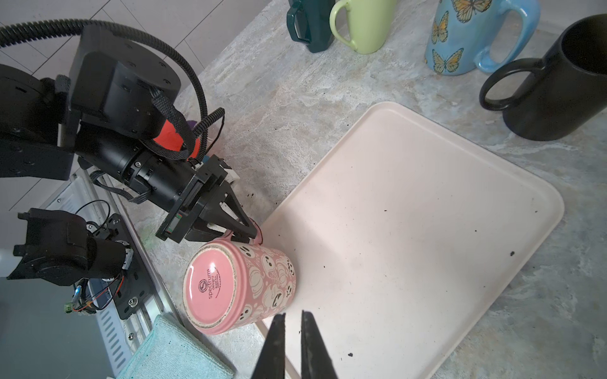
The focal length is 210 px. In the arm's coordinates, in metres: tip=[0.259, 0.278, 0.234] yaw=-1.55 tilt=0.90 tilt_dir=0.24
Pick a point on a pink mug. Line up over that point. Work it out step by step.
Pink mug: at (239, 280)
Spot straight below the gripper: (334, 310)
Gap right in the picture: about -0.070 m
Gap up in the picture: about 0.026 m
Picture right, in the arm's axes = (cos(yaw), sin(yaw)) = (cos(-1.55), sin(-1.55)) = (0.021, -1.000)
Picture up, in the arm's axes = (-sin(yaw), cos(yaw)) = (1.000, 0.021)
Move = gap right * picture right + gap up * picture up = -0.070 * (0.021, -1.000) + 0.026 * (1.000, 0.021) = (0.025, 0.071) m
New position = tip + move = (0.259, 0.278) + (0.025, 0.071) = (0.284, 0.349) m
Distance to move = sqrt(0.025^2 + 0.071^2) = 0.075 m
Lined up to begin with (within 0.02 m)? 0.075 >= 0.02, so no
